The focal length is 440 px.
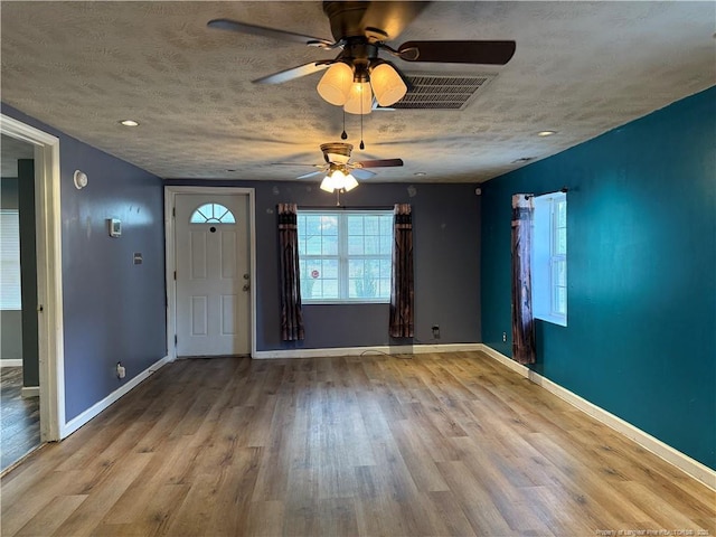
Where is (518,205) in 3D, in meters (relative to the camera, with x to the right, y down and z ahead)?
(1.65, -0.65, 4.53)

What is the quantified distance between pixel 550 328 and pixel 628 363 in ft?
3.42

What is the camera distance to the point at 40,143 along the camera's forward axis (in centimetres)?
310

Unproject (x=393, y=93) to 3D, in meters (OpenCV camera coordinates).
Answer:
(0.14, -0.70, 1.75)

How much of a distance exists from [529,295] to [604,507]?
2381mm

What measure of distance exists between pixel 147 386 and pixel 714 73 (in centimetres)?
513

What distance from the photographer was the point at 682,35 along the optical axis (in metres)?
1.88

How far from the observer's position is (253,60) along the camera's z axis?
209cm

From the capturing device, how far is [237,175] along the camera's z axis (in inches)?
207

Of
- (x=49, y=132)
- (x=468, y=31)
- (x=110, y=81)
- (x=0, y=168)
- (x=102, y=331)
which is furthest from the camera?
(x=0, y=168)

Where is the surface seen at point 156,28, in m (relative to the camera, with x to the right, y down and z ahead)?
(-0.82, -0.97, 1.78)

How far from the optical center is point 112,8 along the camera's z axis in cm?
164

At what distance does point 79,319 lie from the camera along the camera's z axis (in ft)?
11.5

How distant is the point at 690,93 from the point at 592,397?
7.75 feet

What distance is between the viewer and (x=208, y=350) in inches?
227

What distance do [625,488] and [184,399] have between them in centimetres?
355

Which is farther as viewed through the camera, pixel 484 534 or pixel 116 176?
pixel 116 176

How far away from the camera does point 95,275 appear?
377 cm

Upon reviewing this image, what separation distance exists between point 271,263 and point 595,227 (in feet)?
12.2

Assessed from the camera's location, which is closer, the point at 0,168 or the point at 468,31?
the point at 468,31

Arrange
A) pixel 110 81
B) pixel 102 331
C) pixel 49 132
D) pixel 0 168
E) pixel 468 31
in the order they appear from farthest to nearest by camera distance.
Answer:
pixel 0 168 → pixel 102 331 → pixel 49 132 → pixel 110 81 → pixel 468 31

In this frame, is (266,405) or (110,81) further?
(266,405)

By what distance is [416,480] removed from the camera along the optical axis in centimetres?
262
